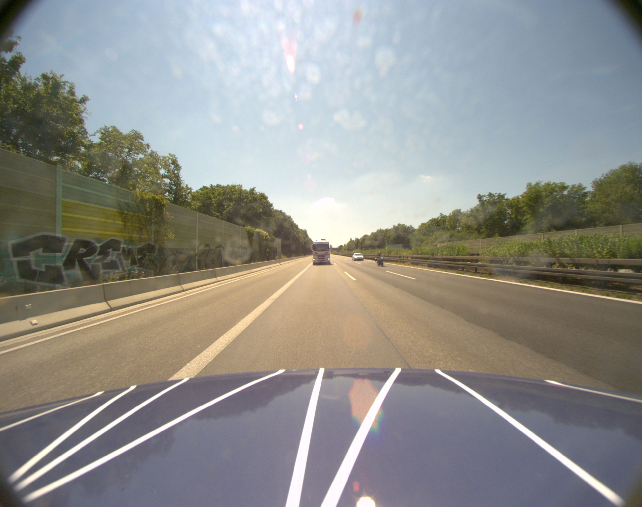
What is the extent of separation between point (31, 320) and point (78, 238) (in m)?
4.22

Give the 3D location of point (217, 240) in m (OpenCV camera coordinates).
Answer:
(-8.57, -1.25, 18.43)

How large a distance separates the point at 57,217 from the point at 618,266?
1853 cm

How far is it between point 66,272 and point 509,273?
1918 centimetres

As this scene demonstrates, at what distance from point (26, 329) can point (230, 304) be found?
446 cm

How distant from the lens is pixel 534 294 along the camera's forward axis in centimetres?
816

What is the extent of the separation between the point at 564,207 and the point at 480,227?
22048 millimetres

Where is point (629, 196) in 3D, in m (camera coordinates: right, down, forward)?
(36.02, -6.97, 26.46)

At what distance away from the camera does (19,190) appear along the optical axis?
21.3 ft

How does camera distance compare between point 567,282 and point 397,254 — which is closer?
point 567,282

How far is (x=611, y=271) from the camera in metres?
8.45

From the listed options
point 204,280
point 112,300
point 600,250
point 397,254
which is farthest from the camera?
point 397,254

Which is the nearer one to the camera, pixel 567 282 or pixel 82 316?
pixel 82 316

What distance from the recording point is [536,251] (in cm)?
1035

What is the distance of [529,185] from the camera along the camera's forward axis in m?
37.6

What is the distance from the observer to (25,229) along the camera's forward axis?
21.8 feet

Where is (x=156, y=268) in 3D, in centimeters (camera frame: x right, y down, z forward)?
(-863, 64, 1176)

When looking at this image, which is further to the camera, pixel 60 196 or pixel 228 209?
pixel 228 209

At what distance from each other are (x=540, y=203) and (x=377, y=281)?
40.9 m

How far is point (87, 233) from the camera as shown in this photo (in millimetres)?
8327

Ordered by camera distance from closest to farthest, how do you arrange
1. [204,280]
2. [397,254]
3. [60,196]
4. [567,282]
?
[60,196] < [567,282] < [204,280] < [397,254]

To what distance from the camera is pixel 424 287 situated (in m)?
10.4

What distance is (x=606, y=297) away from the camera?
7.30 metres
